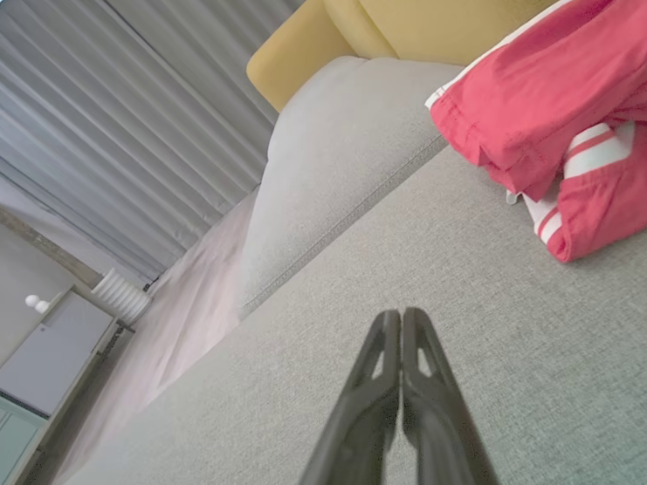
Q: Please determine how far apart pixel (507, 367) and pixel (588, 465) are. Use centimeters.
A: roughly 5.2cm
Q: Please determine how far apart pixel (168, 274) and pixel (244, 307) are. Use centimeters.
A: roughly 342.3cm
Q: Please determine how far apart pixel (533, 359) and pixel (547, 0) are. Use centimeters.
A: roughly 49.8cm
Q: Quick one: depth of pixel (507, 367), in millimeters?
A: roughly 172mm
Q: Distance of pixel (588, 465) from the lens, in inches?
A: roughly 5.0in
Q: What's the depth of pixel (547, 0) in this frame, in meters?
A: roughly 0.492m
